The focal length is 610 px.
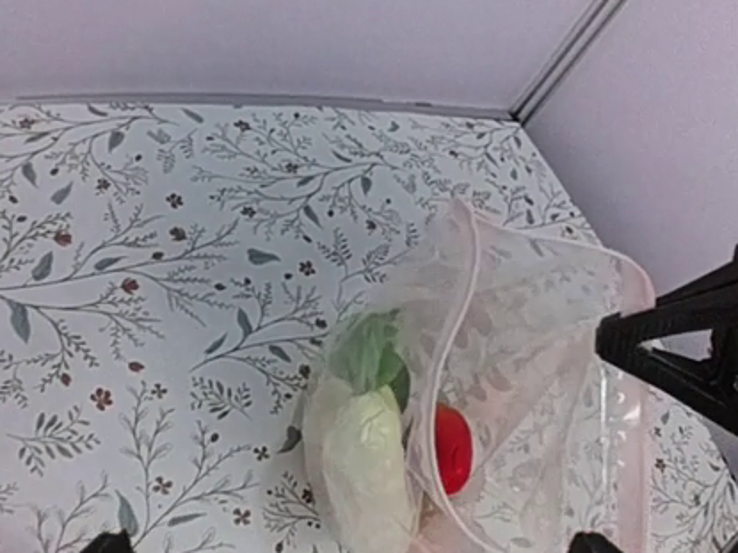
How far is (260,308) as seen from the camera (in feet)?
1.739

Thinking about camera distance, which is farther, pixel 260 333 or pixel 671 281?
pixel 671 281

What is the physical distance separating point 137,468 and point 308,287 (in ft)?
0.779

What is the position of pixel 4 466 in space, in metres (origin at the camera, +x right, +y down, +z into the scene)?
(-0.251, 0.134, 0.354)

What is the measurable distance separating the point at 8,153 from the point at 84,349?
0.216m

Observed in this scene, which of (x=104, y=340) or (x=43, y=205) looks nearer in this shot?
(x=104, y=340)

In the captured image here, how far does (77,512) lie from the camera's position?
1.190ft

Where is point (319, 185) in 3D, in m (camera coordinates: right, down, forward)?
(-0.054, -0.098, 0.652)

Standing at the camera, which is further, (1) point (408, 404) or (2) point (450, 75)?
(2) point (450, 75)

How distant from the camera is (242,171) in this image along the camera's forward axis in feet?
2.013

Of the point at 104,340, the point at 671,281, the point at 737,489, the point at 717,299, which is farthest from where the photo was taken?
the point at 671,281

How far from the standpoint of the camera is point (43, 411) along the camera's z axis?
39.0cm

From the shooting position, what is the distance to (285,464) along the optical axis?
1.500 feet

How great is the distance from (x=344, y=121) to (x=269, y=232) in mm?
228

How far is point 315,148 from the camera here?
0.687 m

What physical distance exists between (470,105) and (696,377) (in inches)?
30.20

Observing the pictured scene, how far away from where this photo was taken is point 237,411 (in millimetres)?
464

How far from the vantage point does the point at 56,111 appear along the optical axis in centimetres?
54.6

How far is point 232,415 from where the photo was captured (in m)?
0.460

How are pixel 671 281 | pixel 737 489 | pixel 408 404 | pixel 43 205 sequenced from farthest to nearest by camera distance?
pixel 671 281 → pixel 737 489 → pixel 43 205 → pixel 408 404

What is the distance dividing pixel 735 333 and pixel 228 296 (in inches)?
16.13

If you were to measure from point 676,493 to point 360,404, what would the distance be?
516 mm

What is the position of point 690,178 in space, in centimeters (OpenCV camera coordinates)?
(46.3, -13.7, 78.0)
